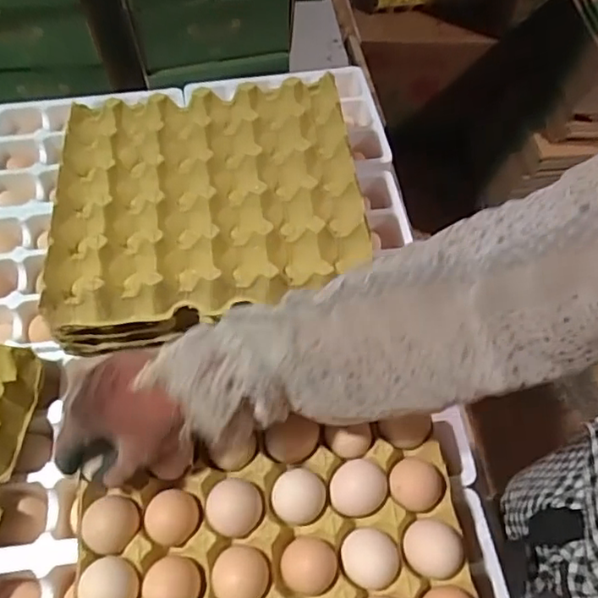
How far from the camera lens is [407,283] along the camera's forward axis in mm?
363

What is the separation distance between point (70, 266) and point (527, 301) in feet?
1.329

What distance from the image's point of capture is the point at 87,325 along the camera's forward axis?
1.673 ft

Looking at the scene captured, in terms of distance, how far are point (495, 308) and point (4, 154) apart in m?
0.666

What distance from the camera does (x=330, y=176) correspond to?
0.608m

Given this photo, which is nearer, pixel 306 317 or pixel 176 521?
pixel 306 317

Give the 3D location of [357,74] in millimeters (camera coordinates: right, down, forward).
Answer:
(82, -316, 828)

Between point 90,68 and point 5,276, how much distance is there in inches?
12.81

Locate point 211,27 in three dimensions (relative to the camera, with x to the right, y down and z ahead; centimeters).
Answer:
(-11.2, -35.0, 75.8)

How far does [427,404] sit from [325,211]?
0.847 ft

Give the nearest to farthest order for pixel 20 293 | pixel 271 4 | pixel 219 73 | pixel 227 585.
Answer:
pixel 227 585 < pixel 20 293 < pixel 271 4 < pixel 219 73

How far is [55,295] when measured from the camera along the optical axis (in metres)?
0.512

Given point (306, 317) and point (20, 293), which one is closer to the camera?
point (306, 317)

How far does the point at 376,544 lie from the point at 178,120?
1.557ft

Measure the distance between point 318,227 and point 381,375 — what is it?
20.2 centimetres

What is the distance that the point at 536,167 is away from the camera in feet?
4.658

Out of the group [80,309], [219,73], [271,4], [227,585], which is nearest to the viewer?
[227,585]

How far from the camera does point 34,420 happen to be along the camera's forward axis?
545 millimetres

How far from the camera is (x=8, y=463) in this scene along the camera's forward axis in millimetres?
492

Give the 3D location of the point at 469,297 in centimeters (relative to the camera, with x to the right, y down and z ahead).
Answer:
(9.8, -0.1, 34.1)

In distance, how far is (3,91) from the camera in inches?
32.31

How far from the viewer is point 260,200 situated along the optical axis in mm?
569

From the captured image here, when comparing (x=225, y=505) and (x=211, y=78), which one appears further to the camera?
(x=211, y=78)
